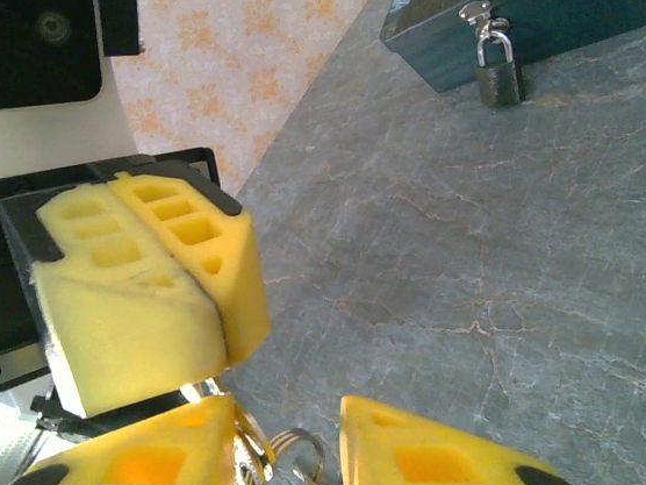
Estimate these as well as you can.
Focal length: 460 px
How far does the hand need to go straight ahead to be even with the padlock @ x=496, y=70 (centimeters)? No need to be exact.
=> 27
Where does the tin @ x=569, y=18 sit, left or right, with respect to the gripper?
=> right
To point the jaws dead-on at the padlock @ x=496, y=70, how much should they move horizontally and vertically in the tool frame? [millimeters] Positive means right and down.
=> [+145, -45]
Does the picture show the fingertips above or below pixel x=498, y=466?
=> Above.
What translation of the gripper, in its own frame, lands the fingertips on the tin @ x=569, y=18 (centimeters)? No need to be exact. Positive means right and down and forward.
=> [+18, -8, +25]
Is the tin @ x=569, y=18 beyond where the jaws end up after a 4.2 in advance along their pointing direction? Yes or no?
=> Yes.
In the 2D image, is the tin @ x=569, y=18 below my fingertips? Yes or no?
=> No.
